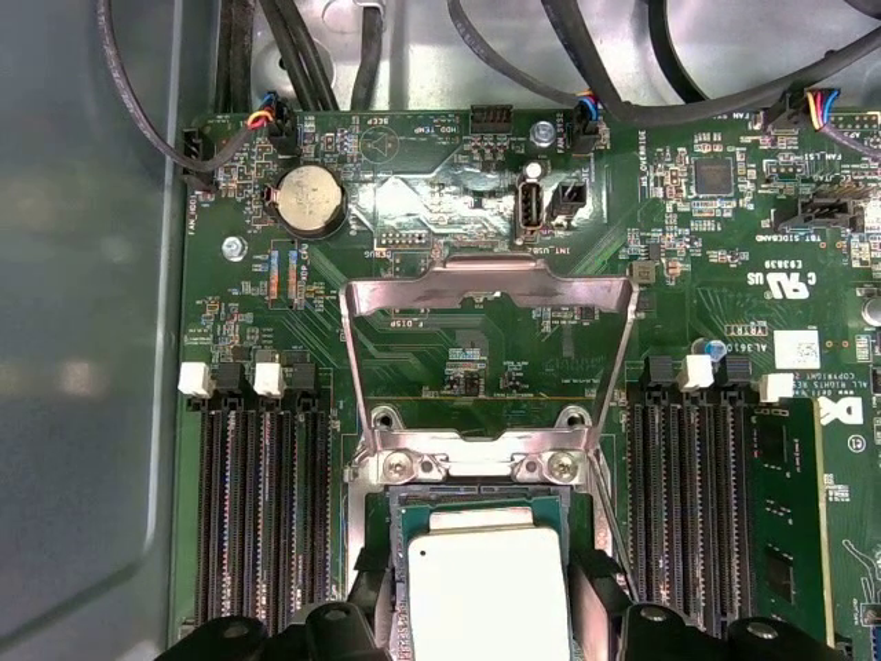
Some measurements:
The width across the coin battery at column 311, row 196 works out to 0.023 m.
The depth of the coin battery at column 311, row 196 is 0.162 m.
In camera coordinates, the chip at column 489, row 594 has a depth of 0.145 m.
